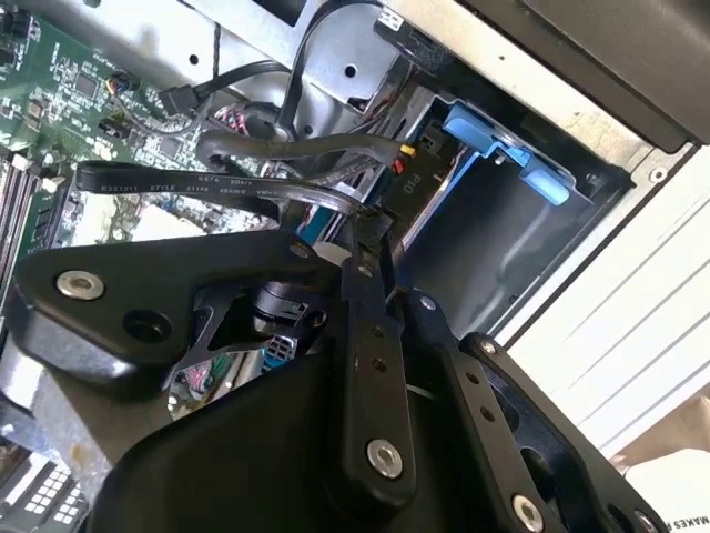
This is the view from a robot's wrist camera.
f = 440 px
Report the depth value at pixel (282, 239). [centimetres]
11.3 centimetres.
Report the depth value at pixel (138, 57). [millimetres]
272 millimetres.
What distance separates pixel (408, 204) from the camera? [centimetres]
15.6 centimetres.
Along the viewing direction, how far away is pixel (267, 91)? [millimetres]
275 millimetres.
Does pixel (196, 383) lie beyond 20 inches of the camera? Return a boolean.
False
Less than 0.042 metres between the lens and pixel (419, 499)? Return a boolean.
False
